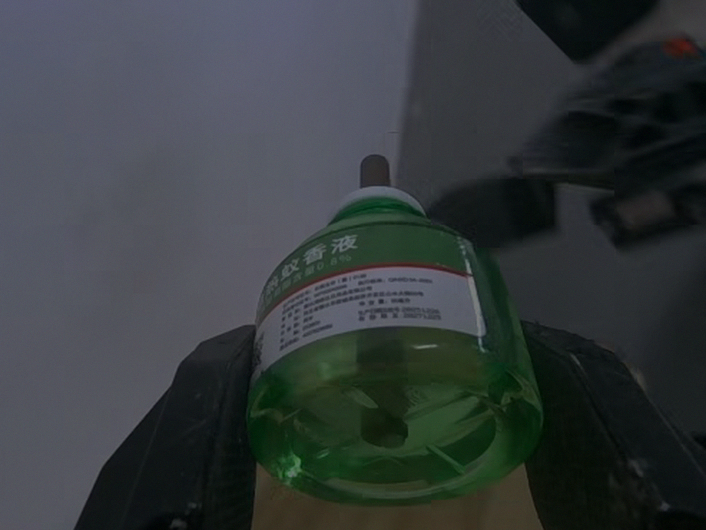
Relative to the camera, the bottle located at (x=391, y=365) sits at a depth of 6.9 cm.
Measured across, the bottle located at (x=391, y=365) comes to 3.8 cm.
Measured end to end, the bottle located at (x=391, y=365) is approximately 5.6 cm.
